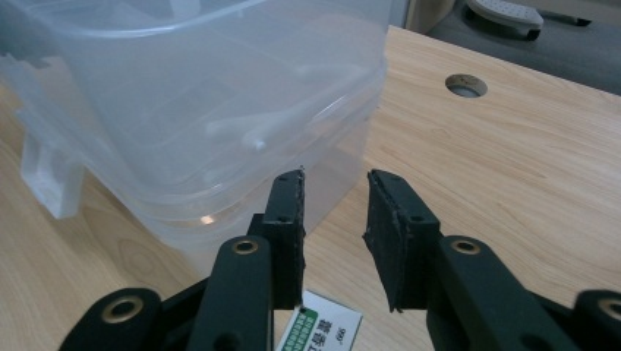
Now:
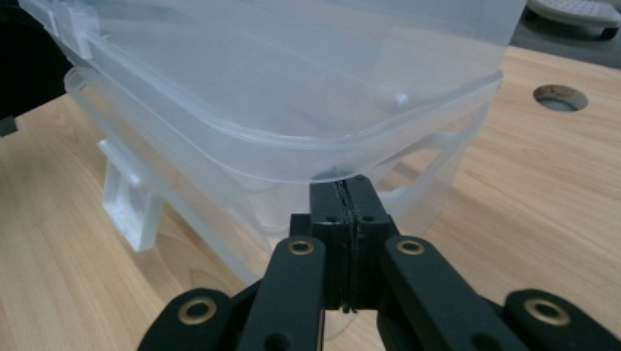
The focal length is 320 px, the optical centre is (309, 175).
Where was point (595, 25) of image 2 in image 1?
[522, 26]
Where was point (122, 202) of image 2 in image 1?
[43, 174]
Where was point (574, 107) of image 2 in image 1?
[478, 94]
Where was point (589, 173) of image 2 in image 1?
[480, 149]
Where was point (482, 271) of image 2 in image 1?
hidden
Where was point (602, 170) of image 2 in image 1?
[490, 147]
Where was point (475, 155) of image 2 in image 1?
[390, 134]
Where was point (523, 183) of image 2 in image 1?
[427, 158]
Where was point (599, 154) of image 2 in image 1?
[490, 133]
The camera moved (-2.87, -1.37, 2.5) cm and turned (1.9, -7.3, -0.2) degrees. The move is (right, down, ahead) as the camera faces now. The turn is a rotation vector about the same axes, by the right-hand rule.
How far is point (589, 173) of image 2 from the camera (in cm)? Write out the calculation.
Same point in image 1: (480, 149)
Lens distortion: small
Corrected for the turn = (480, 149) rotated by (-1.9, 7.3, 0.2) degrees = (536, 159)
Parallax in x = 536 - 589 = -53 px
Pixels from centre = 536 - 309 = 227 px
Depth = (focal length · move right - pixels from centre · move ahead) / parallax = (320 · (-2.87) - 227 · 2.5) / (-53) = (-918.4 - 567.5) / (-53) = -1485.9 / (-53) = 28.0 cm
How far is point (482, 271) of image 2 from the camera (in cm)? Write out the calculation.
Same point in image 1: hidden, so can't triangulate
Depth ≈ 22.7 cm
